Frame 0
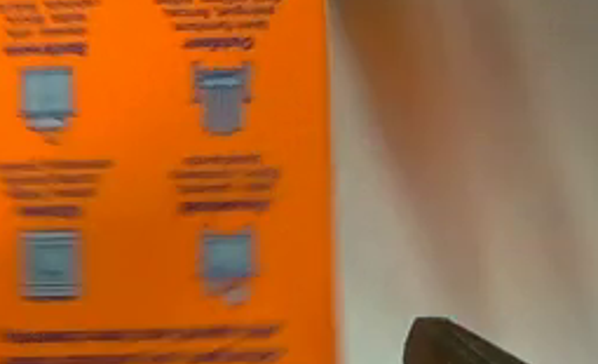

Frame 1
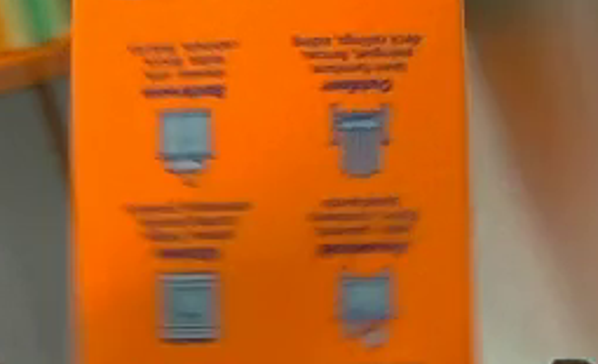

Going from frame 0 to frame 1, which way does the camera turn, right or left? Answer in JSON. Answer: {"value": "left"}
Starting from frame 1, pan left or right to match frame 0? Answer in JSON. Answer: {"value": "right"}
